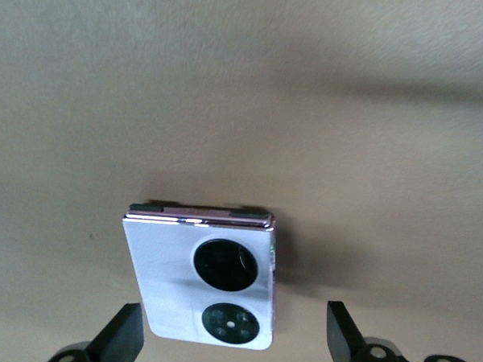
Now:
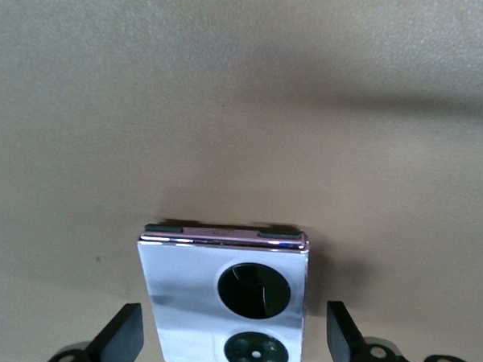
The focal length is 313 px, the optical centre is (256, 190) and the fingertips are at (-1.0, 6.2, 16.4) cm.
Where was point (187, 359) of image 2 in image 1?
[171, 328]
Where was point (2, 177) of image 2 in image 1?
[5, 160]
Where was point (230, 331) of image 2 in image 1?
[207, 302]
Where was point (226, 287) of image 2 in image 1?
[201, 262]
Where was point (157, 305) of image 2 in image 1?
[141, 277]
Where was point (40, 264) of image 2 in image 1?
[40, 240]
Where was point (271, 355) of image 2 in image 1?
[244, 325]
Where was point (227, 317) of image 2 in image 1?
[203, 289]
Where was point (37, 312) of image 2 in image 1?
[39, 285]
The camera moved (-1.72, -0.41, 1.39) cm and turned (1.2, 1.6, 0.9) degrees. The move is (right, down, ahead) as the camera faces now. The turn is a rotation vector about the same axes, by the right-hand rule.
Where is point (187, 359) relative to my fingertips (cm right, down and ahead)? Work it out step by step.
Same point in image 1: (171, 328)
Lens distortion: small
With the camera's turn undone = (171, 328) rotated by (-1.2, -1.6, -0.9) degrees = (163, 338)
Shift in x = 163 - 187 = -24 px
Pixels from centre = 163 - 256 = -93 px
Depth = (focal length * move right - pixels from centre * move ahead) / shift = (313 * (-1.72) - (-93) * 1.39) / (-24) = (-538.36 - (-129.27)) / (-24) = -409.09 / (-24) = 17.0 cm
Right of the camera = (x - centre x) * depth / focal length = (187 - 256) * 17.0 / 313 = -3.7 cm
Down from the camera = (y - centre y) * depth / focal length = (359 - 190) * 17.0 / 313 = 9.2 cm
Offset = (right, down, depth) - fingertips = (-3.7, 9.2, 17.0) - (-1.0, 6.2, 16.4) = (-2.7, 3.0, 0.6) cm
Is that point where the fingertips would close? no
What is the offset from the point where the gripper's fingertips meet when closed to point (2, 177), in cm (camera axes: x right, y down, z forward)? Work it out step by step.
Same point in image 1: (5, 160)
Lens distortion: small
With the camera's turn undone = (5, 160) rotated by (-1.2, -1.6, -0.9) degrees = (-10, 170)
Shift in x = -10 - 2 = -12 px
Pixels from centre = -10 - 256 = -266 px
Depth = (focal length * move right - pixels from centre * move ahead) / shift = (313 * (-1.72) - (-266) * 1.39) / (-12) = (-538.36 - (-369.74)) / (-12) = -168.62 / (-12) = 14.1 cm
Right of the camera = (x - centre x) * depth / focal length = (2 - 256) * 14.1 / 313 = -11.4 cm
Down from the camera = (y - centre y) * depth / focal length = (177 - 190) * 14.1 / 313 = -0.6 cm
Offset = (right, down, depth) - fingertips = (-11.4, -0.6, 14.1) - (-1.0, 6.2, 16.4) = (-10.4, -6.8, -2.3) cm
Is that point where the fingertips would close? no
